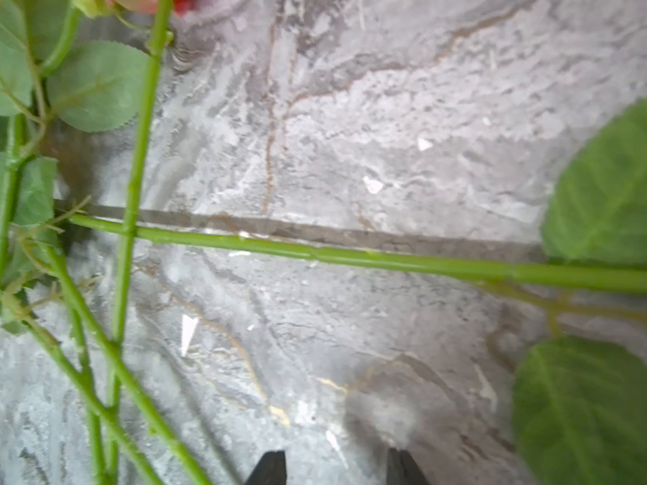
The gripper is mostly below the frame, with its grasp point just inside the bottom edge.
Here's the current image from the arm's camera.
What direction, left or right, puts the gripper in line with the smooth stem at (13, 135)?
=> left
Euclidean distance, fingertips → the green stem at (71, 22) (cm)? Just the number.
=> 19.5
Looking down the gripper's axis, how far ahead of the tips is the smooth stem at (13, 135) (cm)? Just the number.
=> 9.9
Find how much the smooth stem at (13, 135) is above or below the end effector axis, per the wrist camera. Give it in cm. Just the number. Use signs: + is down.
=> -7.9
